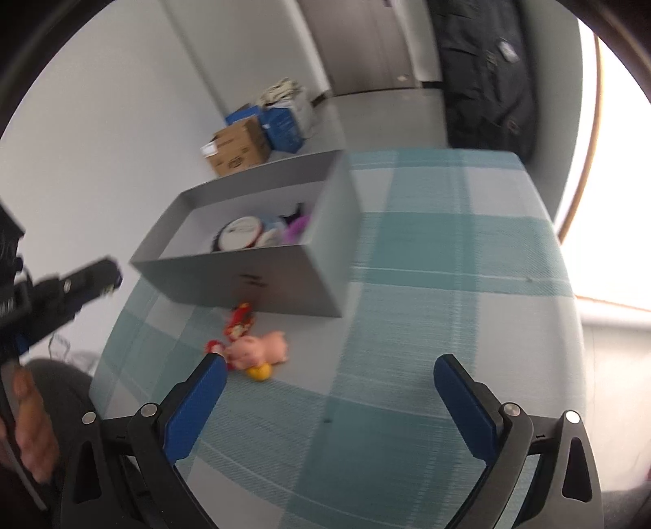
The yellow bead at (259,370) lies at roughly 14 cm from the camera.
Of the pair the pink pig charm at (261,348) and the red ornament at (240,322), the one farther out is the red ornament.
The estimated depth of pixel (288,128) from the camera is 121 cm.
Of pixel (331,156) and pixel (167,125), the one sitting further away is pixel (167,125).
